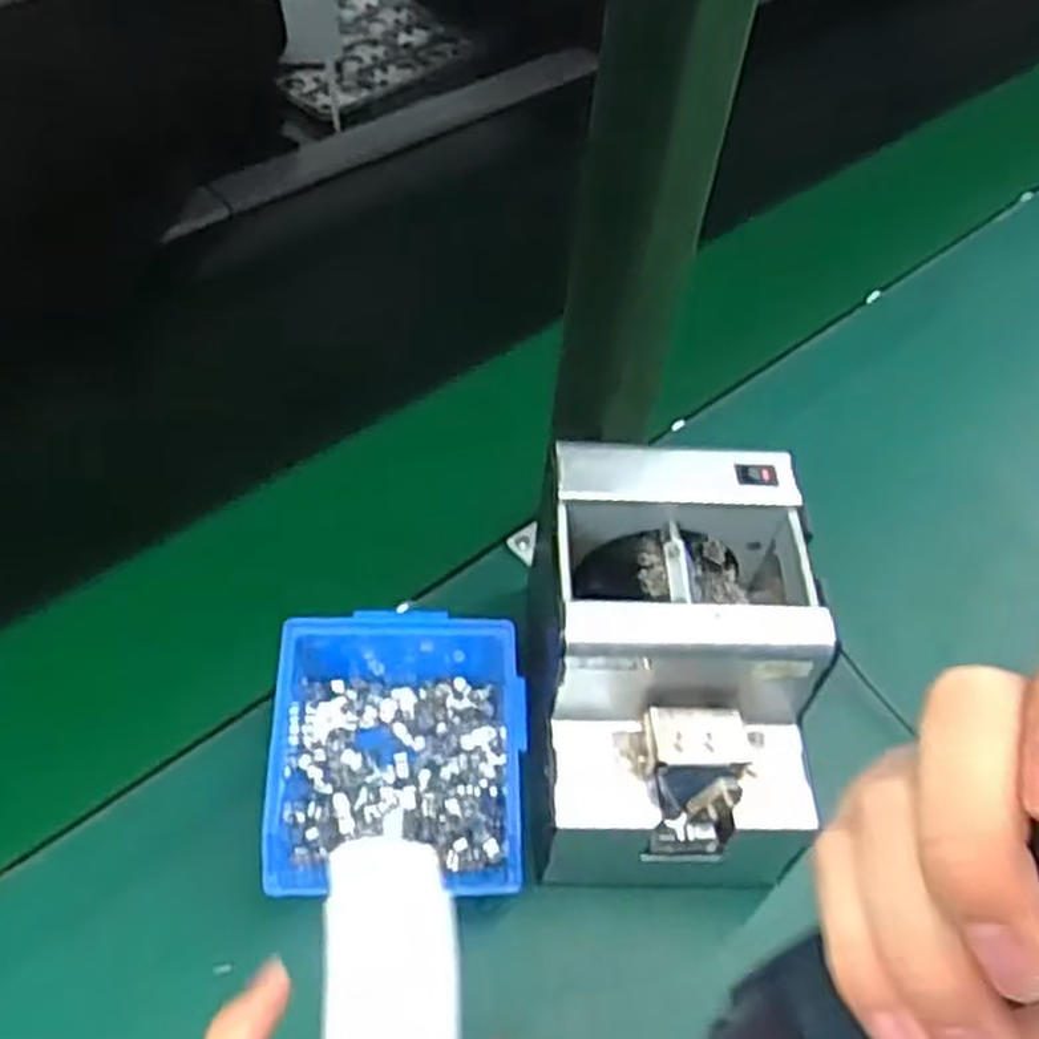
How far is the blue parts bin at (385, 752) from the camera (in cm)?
51.7
